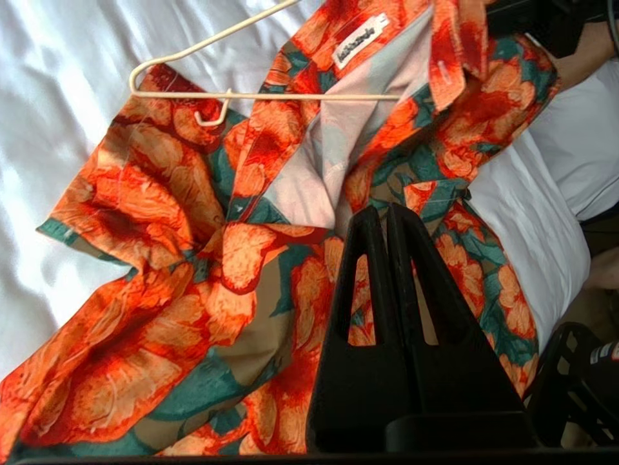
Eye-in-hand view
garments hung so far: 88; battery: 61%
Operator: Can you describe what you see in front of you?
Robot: A brightly patterned garment with big orange-red flowers on teal and brown lies spread over rumpled white fabric, with a cream-coloured hanger near its top. My black gripper fingers reach in from the bottom, and other black equipment shows along the right side.
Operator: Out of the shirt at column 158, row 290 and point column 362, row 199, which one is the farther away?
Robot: point column 362, row 199
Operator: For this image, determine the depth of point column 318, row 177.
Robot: about 0.308 meters
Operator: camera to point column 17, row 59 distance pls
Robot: about 0.276 meters
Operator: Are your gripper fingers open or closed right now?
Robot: Closed, or nearly so
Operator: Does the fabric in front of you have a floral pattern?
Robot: Yes, it is covered in large flowers.
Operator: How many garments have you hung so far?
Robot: 88 garments
